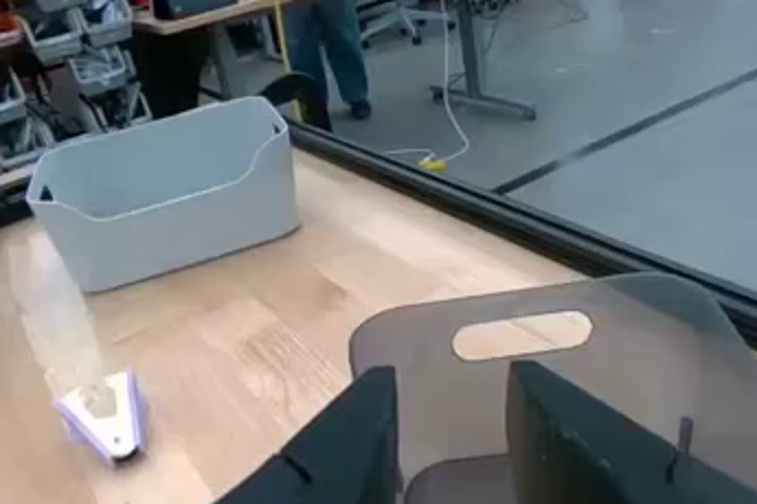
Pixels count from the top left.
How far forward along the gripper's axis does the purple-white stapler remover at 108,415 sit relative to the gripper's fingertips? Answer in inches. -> 9.1
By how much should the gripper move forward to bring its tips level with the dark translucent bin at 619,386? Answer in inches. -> 5.3
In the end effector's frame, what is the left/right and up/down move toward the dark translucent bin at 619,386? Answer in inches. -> right 3.1; down 3.0
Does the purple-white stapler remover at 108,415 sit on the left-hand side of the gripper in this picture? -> Yes
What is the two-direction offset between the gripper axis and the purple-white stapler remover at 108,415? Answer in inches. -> left 6.2; down 5.9
